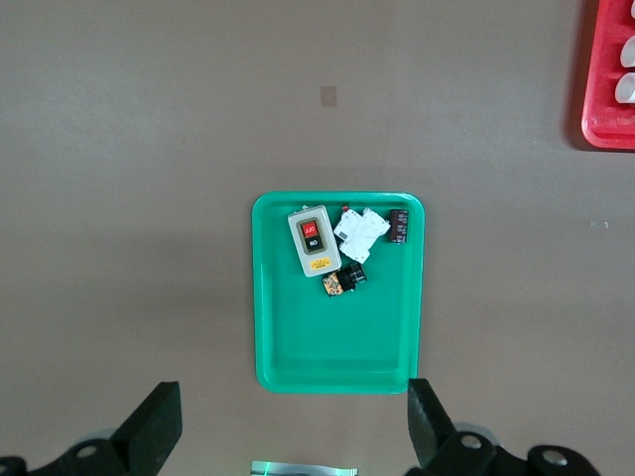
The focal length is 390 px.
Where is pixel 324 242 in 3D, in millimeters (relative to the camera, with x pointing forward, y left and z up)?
(572, -6, 0)

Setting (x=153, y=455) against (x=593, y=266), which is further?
(x=593, y=266)

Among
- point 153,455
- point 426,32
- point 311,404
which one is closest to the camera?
point 153,455

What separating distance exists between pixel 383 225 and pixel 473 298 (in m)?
0.206

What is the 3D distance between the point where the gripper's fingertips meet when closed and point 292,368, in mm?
519

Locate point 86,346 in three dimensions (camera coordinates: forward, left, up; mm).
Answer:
(659, 404, -180)

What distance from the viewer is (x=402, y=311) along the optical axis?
2.093 feet

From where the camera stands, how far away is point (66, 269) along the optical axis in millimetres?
634

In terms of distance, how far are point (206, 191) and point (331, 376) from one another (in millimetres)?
369

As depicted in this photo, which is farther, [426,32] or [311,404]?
[311,404]

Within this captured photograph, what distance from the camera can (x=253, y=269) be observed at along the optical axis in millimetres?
630

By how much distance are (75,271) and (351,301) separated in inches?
18.18

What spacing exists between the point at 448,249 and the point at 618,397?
1.332 feet

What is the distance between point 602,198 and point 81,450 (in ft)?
2.392

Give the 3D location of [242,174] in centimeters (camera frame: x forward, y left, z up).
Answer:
(60.3, 12.3, 10.7)

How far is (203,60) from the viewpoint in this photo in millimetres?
575

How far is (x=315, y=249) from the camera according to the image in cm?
57.2

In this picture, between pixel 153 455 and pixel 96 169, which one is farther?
pixel 96 169

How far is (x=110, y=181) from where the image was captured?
1.997ft

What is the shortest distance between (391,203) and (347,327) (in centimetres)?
21.9

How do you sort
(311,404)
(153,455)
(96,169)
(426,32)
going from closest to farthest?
(153,455) → (426,32) → (96,169) → (311,404)

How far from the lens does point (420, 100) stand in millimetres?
581

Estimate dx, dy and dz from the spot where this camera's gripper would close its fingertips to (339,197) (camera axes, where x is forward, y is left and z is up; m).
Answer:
(0.426, -0.040, 0.131)

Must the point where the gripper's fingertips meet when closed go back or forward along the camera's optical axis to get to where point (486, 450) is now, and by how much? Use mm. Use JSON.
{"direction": "back", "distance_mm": 64}

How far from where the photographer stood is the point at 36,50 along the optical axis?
1.885ft

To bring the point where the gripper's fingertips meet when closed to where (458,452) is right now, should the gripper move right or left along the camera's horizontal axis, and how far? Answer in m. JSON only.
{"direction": "right", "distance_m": 0.046}

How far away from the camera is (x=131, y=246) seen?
626mm
